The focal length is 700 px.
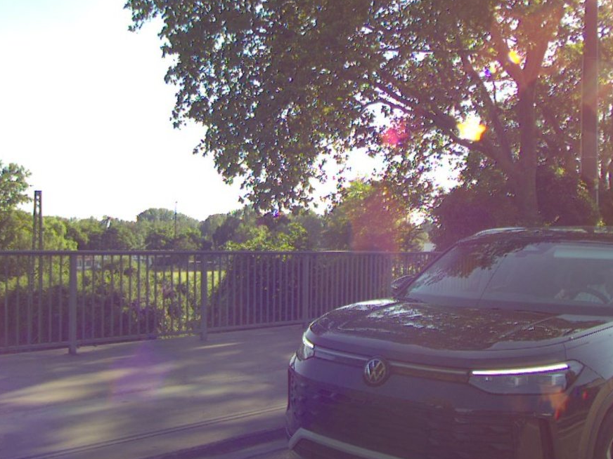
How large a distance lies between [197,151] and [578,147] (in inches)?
594

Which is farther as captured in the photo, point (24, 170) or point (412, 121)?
point (24, 170)

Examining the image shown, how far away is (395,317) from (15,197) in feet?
193

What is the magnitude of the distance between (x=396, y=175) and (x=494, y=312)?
22.1 metres

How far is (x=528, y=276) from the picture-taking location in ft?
20.1

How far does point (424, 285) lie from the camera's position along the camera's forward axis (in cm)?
533

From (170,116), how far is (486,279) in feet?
39.8

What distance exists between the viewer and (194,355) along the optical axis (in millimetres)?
8095

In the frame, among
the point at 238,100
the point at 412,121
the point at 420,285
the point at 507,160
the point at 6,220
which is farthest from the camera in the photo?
the point at 6,220

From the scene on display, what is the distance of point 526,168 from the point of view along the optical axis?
2052 centimetres

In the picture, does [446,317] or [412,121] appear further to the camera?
[412,121]

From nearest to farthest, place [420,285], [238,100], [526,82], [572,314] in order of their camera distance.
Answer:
1. [572,314]
2. [420,285]
3. [238,100]
4. [526,82]

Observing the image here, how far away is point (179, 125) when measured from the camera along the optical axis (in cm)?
1660

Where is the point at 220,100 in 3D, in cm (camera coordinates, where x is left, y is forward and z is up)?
(215, 1711, 305)

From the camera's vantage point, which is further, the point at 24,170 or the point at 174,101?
the point at 24,170

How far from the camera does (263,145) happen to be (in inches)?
623

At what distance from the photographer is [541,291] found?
4898mm

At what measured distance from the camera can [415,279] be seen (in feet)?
18.2

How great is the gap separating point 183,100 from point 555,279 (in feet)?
41.1

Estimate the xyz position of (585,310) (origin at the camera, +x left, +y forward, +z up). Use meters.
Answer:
(-1.60, 4.30, -0.46)

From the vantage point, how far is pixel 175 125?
16577 mm

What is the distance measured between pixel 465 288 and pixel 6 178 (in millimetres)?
59859

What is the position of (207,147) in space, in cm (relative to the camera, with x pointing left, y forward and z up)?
(252, 1736, 198)
